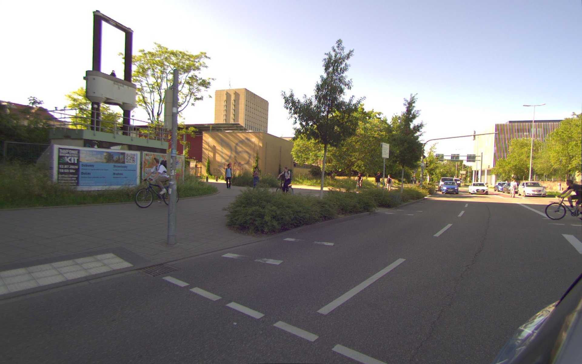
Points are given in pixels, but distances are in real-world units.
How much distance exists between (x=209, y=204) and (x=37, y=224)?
5.71m

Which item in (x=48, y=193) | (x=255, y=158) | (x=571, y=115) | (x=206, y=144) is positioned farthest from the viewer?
(x=571, y=115)

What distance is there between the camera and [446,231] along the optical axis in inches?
340

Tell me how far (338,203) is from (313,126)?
3085 mm

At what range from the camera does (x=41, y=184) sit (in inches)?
409

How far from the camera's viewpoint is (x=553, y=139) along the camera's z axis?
224ft

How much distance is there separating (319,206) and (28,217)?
763 centimetres

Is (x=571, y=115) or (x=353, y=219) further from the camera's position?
(x=571, y=115)

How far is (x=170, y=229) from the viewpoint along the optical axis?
24.1 feet

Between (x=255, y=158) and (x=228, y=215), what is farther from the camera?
(x=255, y=158)

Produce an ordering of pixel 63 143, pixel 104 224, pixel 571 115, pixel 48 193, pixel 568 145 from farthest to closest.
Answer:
pixel 571 115 > pixel 568 145 > pixel 63 143 > pixel 48 193 > pixel 104 224

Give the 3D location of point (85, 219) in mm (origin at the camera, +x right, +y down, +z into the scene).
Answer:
(-5247, 1022, 7814)

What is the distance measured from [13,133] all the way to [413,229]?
921 inches

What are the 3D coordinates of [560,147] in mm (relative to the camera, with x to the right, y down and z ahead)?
(58312, -6364, 64307)

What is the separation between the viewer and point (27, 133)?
19.0 m

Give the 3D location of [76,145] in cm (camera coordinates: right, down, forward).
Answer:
(-941, -140, 1342)

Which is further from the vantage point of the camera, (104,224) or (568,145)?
(568,145)

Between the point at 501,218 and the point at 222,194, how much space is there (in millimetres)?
12663

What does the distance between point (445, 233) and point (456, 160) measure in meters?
71.0

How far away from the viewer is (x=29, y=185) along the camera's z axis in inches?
395

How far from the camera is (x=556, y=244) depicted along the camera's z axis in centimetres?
709

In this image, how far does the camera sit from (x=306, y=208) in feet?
28.5

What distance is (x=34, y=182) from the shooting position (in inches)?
383
